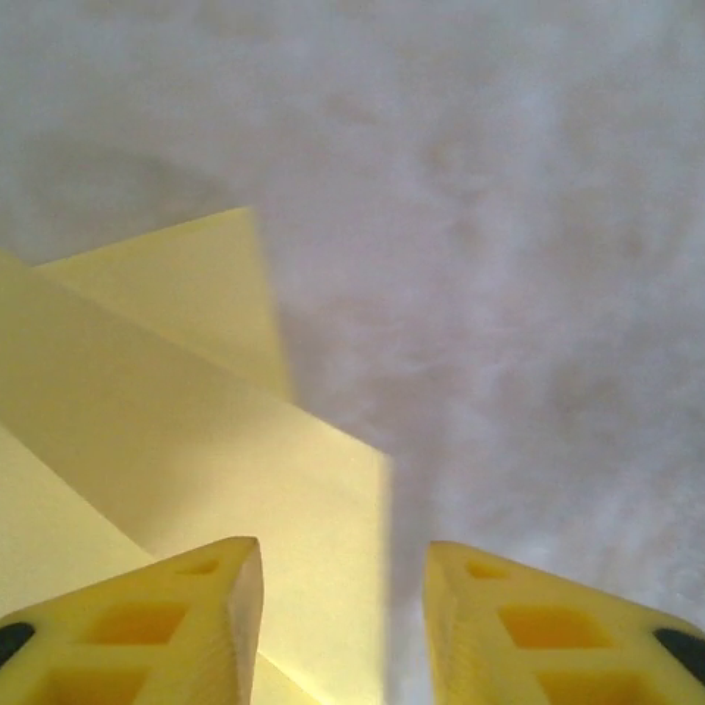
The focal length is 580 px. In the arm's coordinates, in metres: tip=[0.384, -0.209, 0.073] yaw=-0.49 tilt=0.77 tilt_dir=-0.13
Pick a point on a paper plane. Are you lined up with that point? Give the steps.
Paper plane: pixel (129, 426)
Spot straight below the gripper: (165, 455)
Gap right in the image ≈ -0.008 m
Gap up in the image ≈ 0.009 m
Image right, in the arm's axes = (cos(yaw), sin(yaw)) = (cos(-0.49), sin(-0.49)) = (0.882, -0.471)
Image up, in the arm's axes = (-sin(yaw), cos(yaw)) = (0.471, 0.882)
Move = gap right × image right + gap up × image up = -0.008 × (0.882, -0.471) + 0.009 × (0.471, 0.882) = (-0.003, 0.012) m
New position = tip + move = (0.384, -0.209) + (-0.003, 0.012) = (0.381, -0.197) m
Length of the move = √((-0.003)² + 0.012²) = 0.012 m
Lined up (within 0.02 m)? 0.012 < 0.02, so yes
